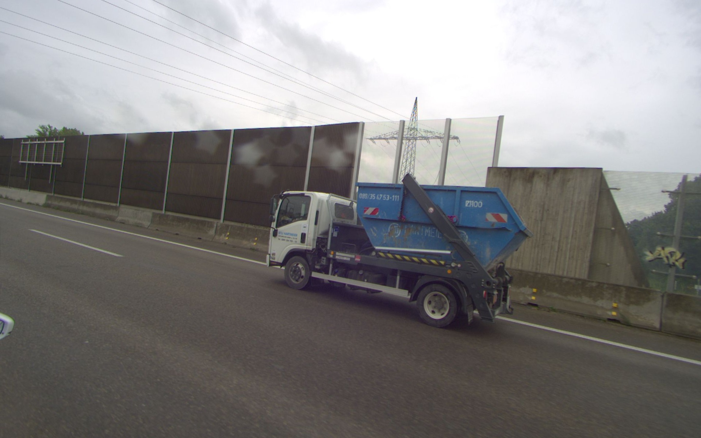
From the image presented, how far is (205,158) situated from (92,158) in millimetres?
14630

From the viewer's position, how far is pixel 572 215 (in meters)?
11.5

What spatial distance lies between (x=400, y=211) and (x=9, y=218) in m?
17.4

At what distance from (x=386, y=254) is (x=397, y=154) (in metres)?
7.92

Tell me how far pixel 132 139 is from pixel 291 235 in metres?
24.6

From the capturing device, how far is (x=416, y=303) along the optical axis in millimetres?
8486

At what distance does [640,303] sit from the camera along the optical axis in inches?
383

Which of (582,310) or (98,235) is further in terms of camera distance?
(98,235)

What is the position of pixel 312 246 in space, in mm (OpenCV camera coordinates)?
(-885, 389, 8098)

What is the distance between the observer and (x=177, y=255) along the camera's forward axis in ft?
36.0

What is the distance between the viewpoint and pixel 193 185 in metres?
22.8

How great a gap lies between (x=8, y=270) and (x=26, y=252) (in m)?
2.24

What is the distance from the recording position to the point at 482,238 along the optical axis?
6107 mm

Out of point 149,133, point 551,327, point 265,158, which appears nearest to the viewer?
point 551,327

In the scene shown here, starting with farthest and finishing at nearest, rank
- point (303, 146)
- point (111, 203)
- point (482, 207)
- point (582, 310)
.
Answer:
point (111, 203)
point (303, 146)
point (582, 310)
point (482, 207)

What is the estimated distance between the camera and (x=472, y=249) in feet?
21.1

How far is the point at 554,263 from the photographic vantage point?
1165 centimetres

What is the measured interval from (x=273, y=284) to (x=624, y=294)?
31.1ft

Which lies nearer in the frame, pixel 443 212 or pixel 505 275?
pixel 505 275

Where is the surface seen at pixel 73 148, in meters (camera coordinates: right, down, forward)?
(-24.59, -6.85, 31.78)

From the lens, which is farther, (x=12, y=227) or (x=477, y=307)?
(x=12, y=227)

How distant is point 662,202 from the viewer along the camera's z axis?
1033 cm

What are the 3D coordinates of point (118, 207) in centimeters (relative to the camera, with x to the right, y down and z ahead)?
(-1568, -135, 2418)
